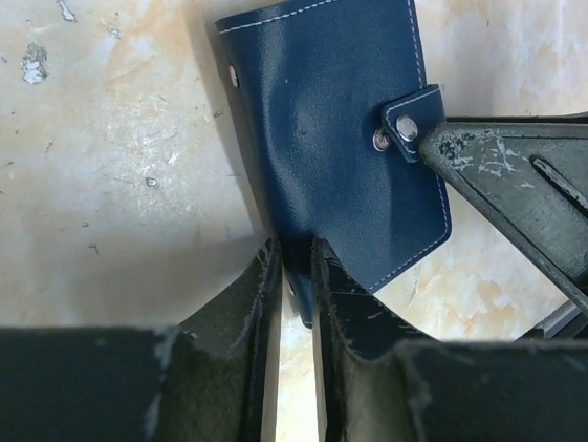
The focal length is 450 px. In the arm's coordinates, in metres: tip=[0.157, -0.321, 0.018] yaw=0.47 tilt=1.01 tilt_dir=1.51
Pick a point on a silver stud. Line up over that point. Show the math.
Silver stud: pixel (407, 127)
Spot straight below the gripper: (295, 249)
Error right in the picture ≈ 0.033 m
Error up in the picture ≈ 0.040 m
Picture right, in the arm's axes = (cos(yaw), sin(yaw)) = (cos(0.47), sin(0.47)) = (0.892, 0.453)
Picture up, in the arm's axes = (-sin(yaw), cos(yaw)) = (-0.453, 0.892)
Move = error right × picture right + error up × picture up = 0.033 × (0.892, 0.453) + 0.040 × (-0.453, 0.892) = (0.011, 0.051) m
Target = tip + move = (0.157, -0.321) + (0.011, 0.051) = (0.168, -0.270) m
Distance to move = √(0.011² + 0.051²) = 0.052 m
Lined up before moving (within 0.02 m)? 0.052 ≥ 0.02, so no
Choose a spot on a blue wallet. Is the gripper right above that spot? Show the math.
Blue wallet: pixel (342, 105)
Spot straight below the gripper: (295, 249)
Error right in the picture ≈ 0.009 m
Error up in the picture ≈ 0.047 m
Picture right, in the arm's axes = (cos(yaw), sin(yaw)) = (cos(0.47), sin(0.47)) = (0.892, 0.453)
Picture up, in the arm's axes = (-sin(yaw), cos(yaw)) = (-0.453, 0.892)
Move = error right × picture right + error up × picture up = 0.009 × (0.892, 0.453) + 0.047 × (-0.453, 0.892) = (-0.013, 0.046) m
Target = tip + move = (0.157, -0.321) + (-0.013, 0.046) = (0.144, -0.275) m
Distance to move = √((-0.013)² + 0.046²) = 0.048 m
Lined up (within 0.02 m)? 0.048 ≥ 0.02, so no
